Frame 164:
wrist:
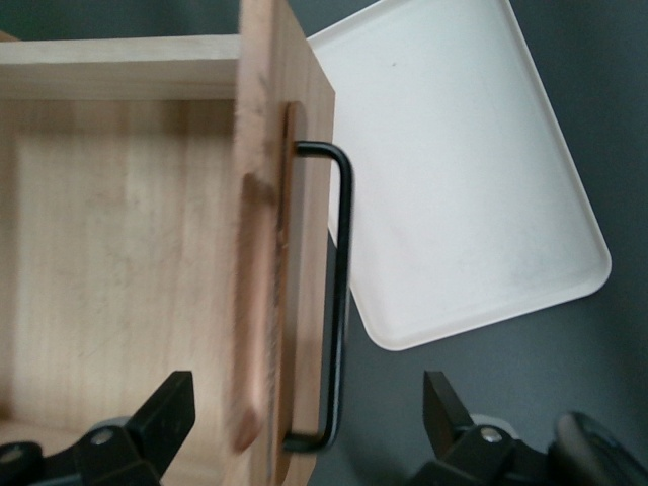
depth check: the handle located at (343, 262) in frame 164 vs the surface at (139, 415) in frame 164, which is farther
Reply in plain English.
My answer is the handle located at (343, 262) in frame 164.
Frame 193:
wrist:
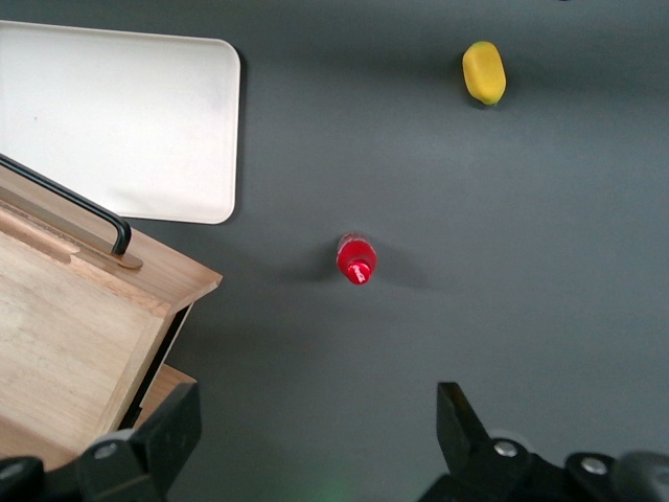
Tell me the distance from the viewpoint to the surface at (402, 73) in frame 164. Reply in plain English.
Its depth is about 44.7cm.
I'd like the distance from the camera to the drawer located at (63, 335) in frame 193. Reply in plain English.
Depth: 44.0cm.
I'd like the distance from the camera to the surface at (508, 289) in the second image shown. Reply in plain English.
Looks like 65.4cm.
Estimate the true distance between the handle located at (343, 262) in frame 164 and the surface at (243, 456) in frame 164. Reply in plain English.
Roughly 9.9cm in a straight line.
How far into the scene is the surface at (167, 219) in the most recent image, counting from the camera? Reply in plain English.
Somewhere near 63.3cm.
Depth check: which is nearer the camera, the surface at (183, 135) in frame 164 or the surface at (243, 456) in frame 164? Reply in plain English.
The surface at (243, 456) in frame 164 is in front.
